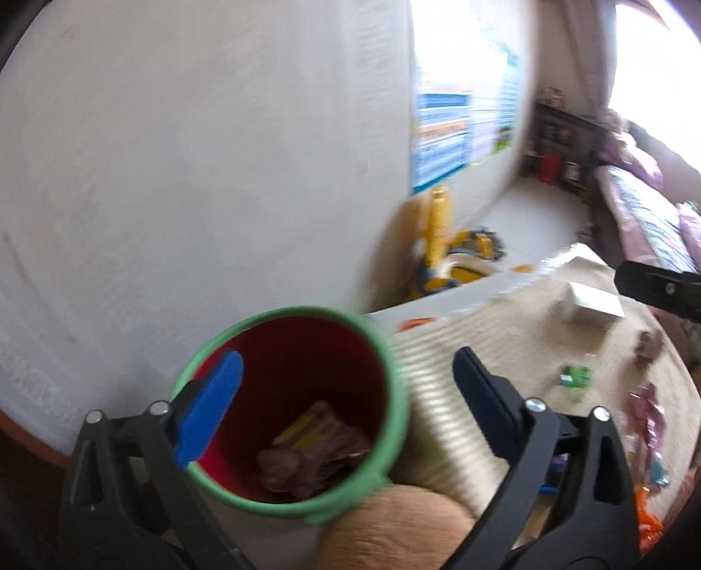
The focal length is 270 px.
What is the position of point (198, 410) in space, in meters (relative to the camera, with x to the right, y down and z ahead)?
(-0.051, 0.045, 0.072)

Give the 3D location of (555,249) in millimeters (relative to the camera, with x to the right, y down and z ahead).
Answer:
(1131, -145, 1153)

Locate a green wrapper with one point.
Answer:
(576, 377)

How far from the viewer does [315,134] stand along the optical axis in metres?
0.393

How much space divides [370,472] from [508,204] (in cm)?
177.6

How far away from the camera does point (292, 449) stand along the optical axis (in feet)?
1.168

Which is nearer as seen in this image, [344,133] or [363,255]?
[344,133]

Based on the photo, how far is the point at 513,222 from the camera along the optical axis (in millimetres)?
1343

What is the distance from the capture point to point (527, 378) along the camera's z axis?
0.830 ft

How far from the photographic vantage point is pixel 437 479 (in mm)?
172

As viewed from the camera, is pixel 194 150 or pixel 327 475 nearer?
pixel 194 150

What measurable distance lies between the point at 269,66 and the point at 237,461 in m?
0.550

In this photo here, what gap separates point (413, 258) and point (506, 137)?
1.015 meters

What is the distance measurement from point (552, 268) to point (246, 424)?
1.903 feet

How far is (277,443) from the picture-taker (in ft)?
1.213

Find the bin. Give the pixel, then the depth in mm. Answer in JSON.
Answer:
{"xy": [386, 364], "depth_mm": 244}

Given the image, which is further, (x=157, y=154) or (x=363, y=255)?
(x=363, y=255)

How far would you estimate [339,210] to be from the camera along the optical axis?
1.710 feet

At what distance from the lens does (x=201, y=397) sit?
0.251 ft
